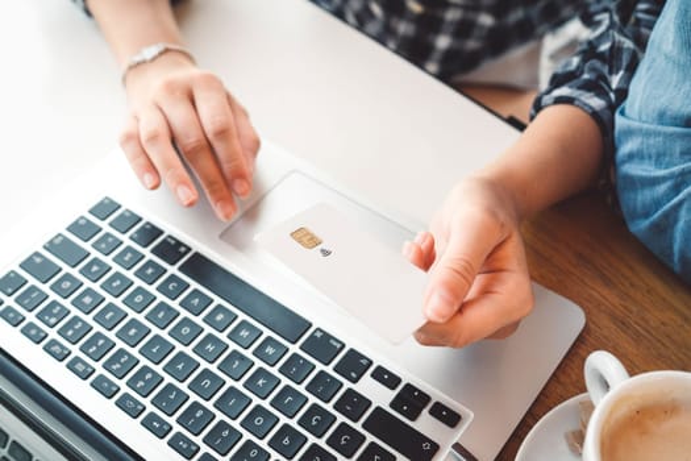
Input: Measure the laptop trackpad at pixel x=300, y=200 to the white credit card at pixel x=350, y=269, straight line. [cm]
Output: 9.1
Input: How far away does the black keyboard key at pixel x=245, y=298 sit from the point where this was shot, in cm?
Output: 61.1
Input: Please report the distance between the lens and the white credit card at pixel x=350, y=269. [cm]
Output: 57.8
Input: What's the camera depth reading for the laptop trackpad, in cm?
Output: 65.7
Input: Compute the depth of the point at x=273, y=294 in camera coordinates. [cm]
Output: 61.4
